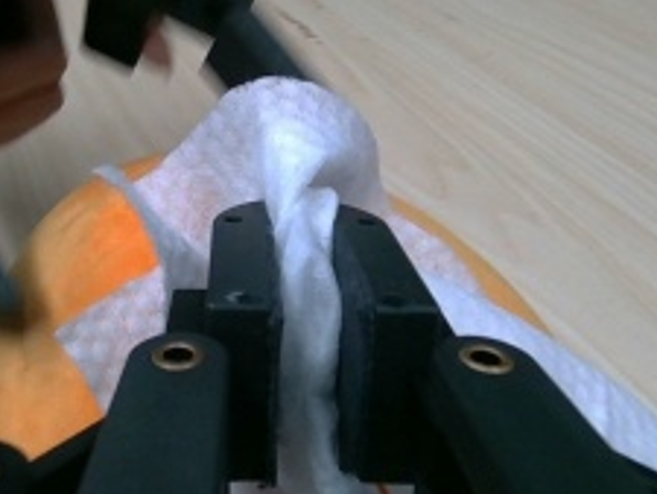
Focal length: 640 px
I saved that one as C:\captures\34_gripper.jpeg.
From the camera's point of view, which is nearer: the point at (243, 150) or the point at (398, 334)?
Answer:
The point at (398, 334)
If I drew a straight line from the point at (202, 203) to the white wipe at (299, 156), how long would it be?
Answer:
24 mm
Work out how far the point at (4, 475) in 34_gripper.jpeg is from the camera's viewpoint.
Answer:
53 mm
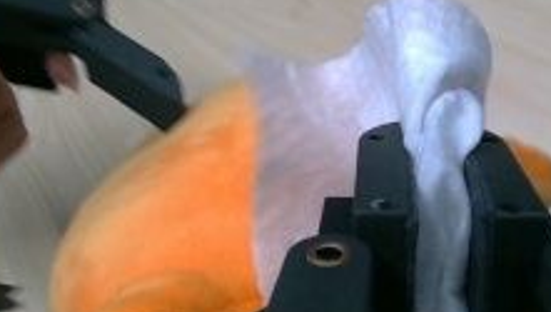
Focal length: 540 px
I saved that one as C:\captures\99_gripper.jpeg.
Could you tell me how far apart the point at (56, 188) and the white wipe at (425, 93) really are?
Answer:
276 mm
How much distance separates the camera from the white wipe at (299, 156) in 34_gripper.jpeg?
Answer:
111 mm
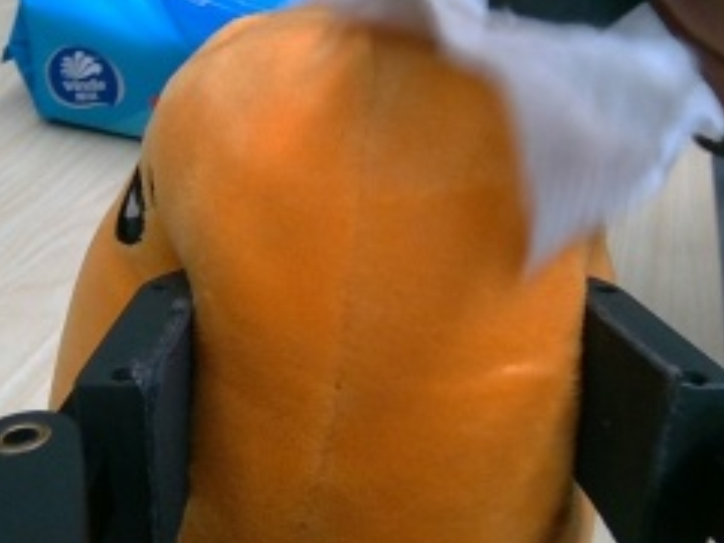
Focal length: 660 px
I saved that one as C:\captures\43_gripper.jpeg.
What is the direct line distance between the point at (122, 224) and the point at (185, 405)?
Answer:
42 mm
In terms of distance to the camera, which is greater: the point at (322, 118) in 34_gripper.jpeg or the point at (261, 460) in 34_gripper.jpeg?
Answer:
The point at (322, 118) in 34_gripper.jpeg
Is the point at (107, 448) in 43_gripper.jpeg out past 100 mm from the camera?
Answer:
No
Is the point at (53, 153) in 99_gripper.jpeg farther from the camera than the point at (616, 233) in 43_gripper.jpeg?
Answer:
Yes
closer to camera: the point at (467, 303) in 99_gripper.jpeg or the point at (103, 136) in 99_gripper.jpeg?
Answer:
The point at (467, 303) in 99_gripper.jpeg
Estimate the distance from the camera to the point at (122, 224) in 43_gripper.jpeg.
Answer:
110 mm
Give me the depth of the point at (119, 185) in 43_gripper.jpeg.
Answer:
276 mm
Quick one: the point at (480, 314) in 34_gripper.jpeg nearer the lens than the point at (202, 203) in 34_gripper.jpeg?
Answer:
Yes
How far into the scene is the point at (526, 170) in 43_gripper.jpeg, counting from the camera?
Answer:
83 mm
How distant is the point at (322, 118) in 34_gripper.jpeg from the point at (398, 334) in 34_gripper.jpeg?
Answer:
65 mm
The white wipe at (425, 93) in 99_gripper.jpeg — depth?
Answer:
97 mm
